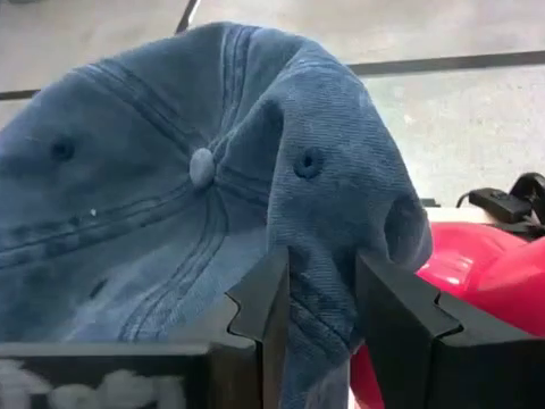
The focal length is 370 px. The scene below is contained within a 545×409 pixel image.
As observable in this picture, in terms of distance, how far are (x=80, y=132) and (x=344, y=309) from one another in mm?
118

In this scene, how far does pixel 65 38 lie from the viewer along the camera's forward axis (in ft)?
8.316

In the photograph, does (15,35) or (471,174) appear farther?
(15,35)

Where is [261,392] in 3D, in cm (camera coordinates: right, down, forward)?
(-0.2, 3.2, 6.3)

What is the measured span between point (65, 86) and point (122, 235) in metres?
0.060

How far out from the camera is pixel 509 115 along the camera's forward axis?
4.290ft

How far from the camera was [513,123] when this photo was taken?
128.7 centimetres

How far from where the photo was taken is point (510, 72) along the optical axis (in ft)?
4.607

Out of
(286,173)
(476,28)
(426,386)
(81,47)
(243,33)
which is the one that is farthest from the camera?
(81,47)

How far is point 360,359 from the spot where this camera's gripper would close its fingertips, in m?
0.080

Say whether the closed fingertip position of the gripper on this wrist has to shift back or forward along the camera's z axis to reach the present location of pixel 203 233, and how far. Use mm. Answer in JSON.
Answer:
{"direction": "forward", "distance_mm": 34}

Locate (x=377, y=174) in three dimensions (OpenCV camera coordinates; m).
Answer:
(0.029, -0.008, 0.101)

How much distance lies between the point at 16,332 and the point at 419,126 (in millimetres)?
1467

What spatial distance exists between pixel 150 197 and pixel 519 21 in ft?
6.499

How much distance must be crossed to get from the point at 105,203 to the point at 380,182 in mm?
108

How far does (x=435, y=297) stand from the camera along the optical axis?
0.231 ft

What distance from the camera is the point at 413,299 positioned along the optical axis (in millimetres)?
70

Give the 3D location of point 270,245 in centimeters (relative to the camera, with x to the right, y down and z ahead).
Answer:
(0.0, 1.2, 10.7)

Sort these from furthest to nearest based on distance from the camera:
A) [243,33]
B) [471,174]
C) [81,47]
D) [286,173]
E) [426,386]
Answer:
[81,47], [471,174], [243,33], [286,173], [426,386]

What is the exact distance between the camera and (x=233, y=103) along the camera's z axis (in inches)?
5.58

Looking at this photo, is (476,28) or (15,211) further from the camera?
(476,28)

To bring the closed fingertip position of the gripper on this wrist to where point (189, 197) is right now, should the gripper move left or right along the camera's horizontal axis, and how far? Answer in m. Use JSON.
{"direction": "left", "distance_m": 0.049}

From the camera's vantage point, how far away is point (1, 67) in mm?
2571

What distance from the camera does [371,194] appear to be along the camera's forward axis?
0.333 feet

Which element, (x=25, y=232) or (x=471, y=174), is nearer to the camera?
(x=25, y=232)

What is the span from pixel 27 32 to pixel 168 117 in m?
3.313

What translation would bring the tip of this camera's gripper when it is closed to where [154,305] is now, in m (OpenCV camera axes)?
(-0.057, 0.017, 0.023)
